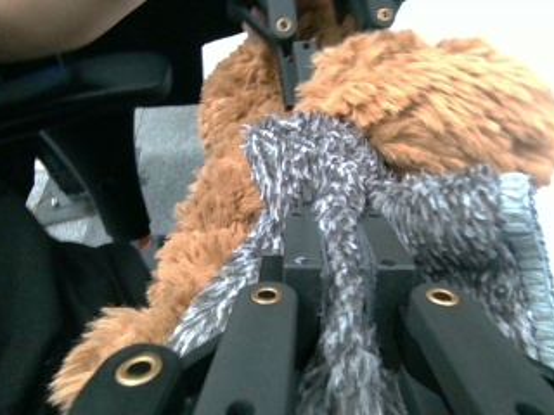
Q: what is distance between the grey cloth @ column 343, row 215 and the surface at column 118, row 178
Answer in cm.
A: 45.4
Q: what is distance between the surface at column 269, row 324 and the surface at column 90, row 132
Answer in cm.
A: 43.4
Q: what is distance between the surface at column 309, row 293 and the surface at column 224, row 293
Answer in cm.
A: 2.6
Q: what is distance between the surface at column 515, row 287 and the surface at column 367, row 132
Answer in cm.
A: 7.2
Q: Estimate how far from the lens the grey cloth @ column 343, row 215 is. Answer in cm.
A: 9.7
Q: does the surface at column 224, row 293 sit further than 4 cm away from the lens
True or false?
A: True.
